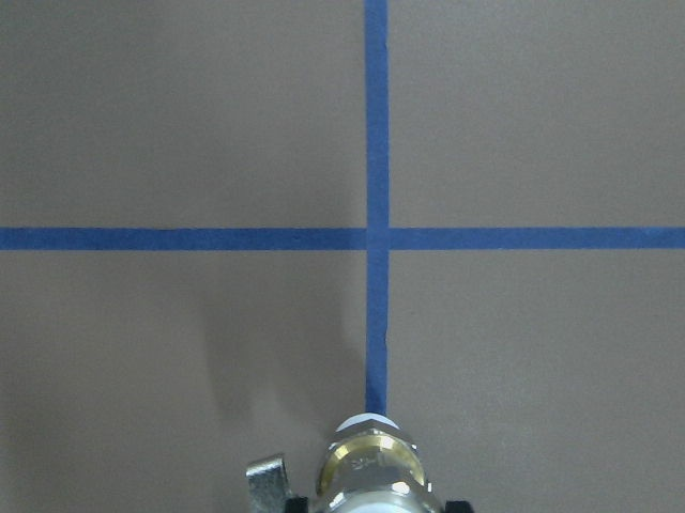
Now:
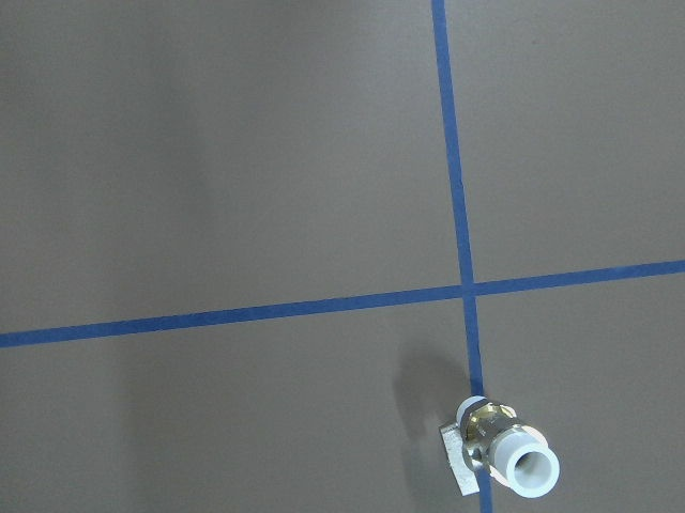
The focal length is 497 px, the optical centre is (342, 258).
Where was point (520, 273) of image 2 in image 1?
[472, 219]
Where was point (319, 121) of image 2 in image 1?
out of view
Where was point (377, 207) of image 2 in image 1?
[230, 77]
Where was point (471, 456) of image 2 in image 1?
out of view
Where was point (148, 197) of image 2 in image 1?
out of view
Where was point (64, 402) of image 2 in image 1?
out of view
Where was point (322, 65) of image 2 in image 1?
out of view
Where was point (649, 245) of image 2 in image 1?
out of view
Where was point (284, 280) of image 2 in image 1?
[61, 187]
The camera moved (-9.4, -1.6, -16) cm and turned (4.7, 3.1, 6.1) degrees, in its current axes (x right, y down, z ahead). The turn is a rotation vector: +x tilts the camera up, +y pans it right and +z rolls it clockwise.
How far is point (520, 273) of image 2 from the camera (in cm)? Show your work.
Same point in image 1: (472, 219)
Lens distortion: small
Corrected for the turn = (472, 219) rotated by (-4.7, -3.1, -6.1) degrees = (441, 248)
Disparity in x = 441 - 520 = -79 px
Pixels from centre = 441 - 342 = 99 px
Depth = (focal length × move right - pixels from centre × move ahead) / disparity = (497 × (-9.4) - 99 × (-16)) / (-79) = (-4671.8 - (-1584)) / (-79) = -3087.8 / (-79) = 39.1 cm
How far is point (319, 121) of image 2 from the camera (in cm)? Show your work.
Same point in image 1: out of view, so can't triangulate
Depth ≈ 37.4 cm
